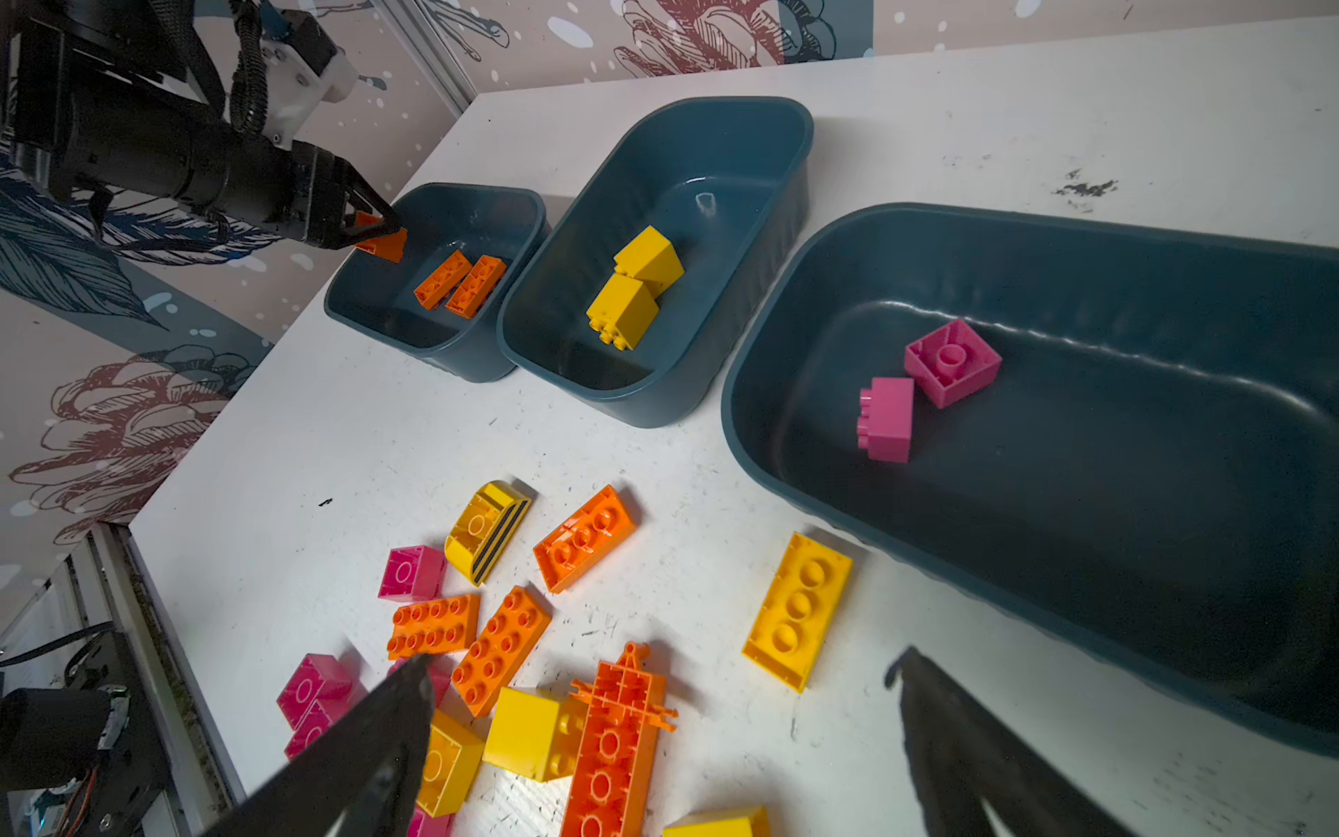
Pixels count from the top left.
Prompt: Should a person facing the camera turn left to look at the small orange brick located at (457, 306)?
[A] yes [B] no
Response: B

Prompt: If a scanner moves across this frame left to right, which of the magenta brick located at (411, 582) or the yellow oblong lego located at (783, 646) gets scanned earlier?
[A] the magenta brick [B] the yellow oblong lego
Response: A

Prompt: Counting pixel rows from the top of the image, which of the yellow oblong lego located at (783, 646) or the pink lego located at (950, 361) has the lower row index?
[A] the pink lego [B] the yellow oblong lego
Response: A

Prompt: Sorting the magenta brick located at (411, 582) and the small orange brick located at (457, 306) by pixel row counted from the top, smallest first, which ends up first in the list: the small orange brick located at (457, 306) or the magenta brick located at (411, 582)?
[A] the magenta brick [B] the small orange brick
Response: B

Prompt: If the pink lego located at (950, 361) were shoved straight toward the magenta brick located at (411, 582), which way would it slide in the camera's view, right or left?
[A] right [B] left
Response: B

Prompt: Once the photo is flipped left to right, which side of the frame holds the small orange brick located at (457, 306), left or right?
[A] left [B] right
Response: B

